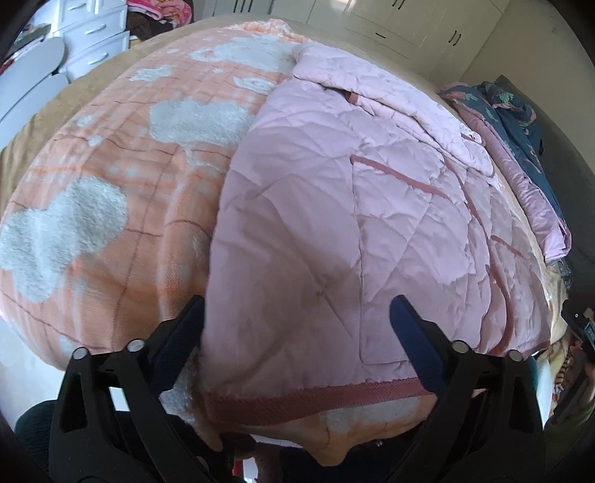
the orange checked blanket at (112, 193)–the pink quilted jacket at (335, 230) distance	161 mm.
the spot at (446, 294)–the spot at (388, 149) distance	167 mm.
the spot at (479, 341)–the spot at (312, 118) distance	275 mm.
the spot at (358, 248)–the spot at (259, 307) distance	73 mm.
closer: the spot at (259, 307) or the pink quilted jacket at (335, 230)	The spot at (259, 307).
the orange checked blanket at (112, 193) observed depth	125 mm.
